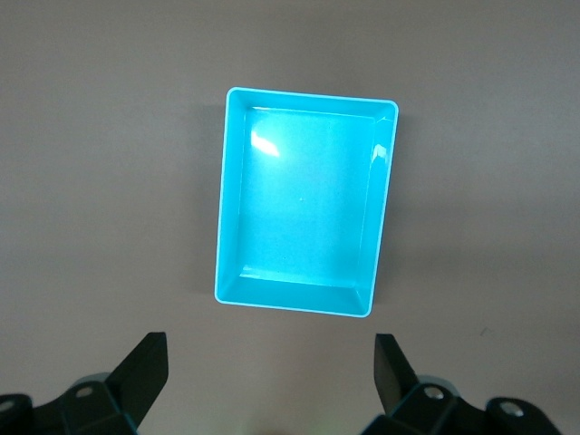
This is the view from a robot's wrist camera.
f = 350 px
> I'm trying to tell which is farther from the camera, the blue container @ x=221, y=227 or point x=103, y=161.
Point x=103, y=161
